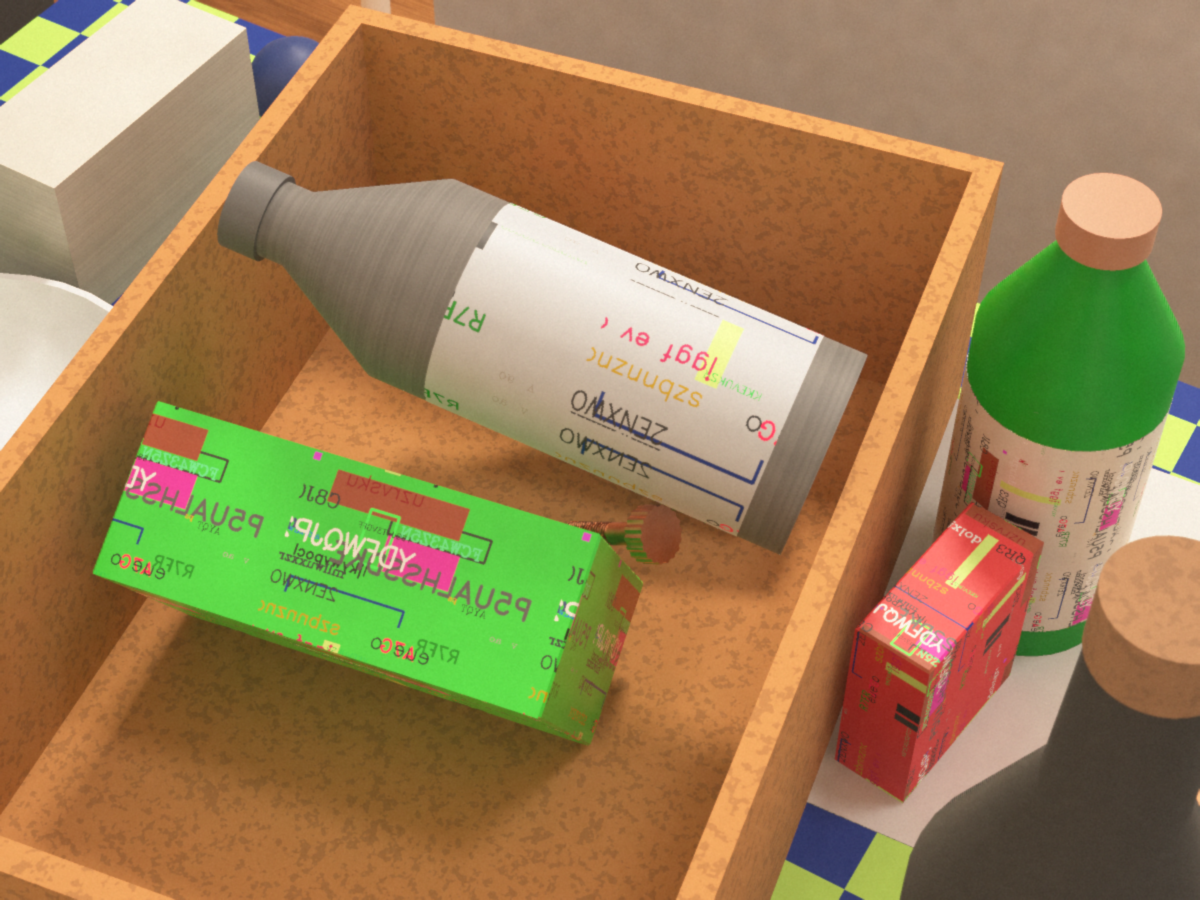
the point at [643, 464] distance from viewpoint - 0.637 m
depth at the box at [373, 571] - 0.651 m
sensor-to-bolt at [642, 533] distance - 0.654 m
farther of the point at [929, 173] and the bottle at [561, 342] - The point at [929, 173]
